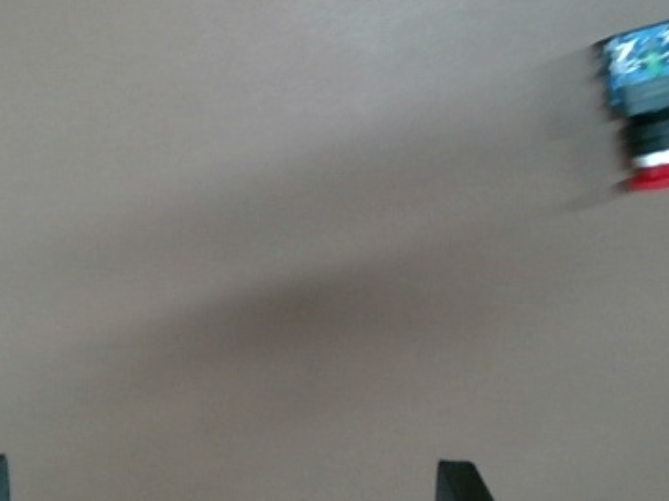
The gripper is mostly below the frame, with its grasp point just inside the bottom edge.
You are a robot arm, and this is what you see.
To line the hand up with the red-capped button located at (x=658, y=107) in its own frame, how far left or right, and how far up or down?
Right by 0.194 metres and up by 0.089 metres
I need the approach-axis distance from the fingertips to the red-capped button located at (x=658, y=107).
0.190 metres
